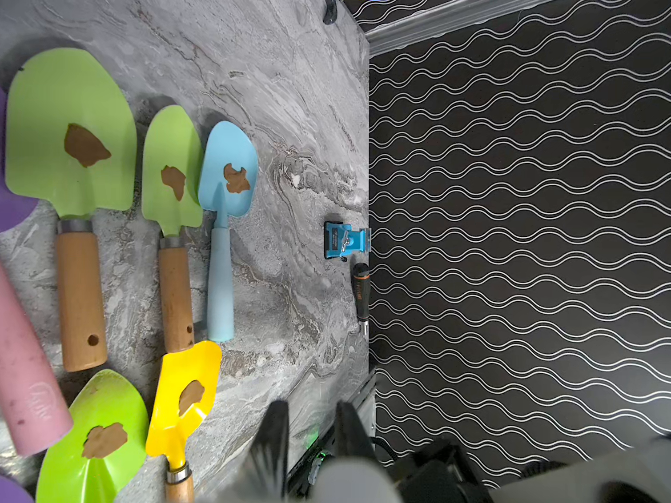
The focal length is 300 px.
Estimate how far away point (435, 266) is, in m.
0.663
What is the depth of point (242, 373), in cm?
34.6
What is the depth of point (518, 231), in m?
0.578
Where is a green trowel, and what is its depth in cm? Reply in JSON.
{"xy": [70, 119], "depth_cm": 19.3}
